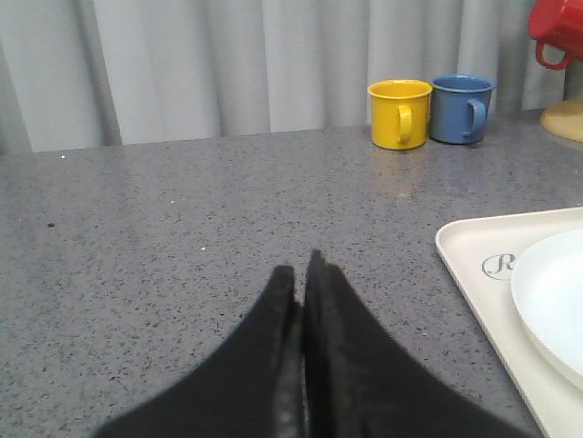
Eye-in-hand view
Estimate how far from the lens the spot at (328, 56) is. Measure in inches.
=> 26.6 in.
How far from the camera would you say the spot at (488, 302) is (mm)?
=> 366 mm.
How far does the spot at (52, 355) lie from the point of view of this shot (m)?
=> 0.357 m.
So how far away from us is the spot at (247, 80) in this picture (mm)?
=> 684 mm.
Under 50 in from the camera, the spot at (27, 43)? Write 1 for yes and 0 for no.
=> 1
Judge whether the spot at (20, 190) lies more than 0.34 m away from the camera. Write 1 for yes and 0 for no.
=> 1
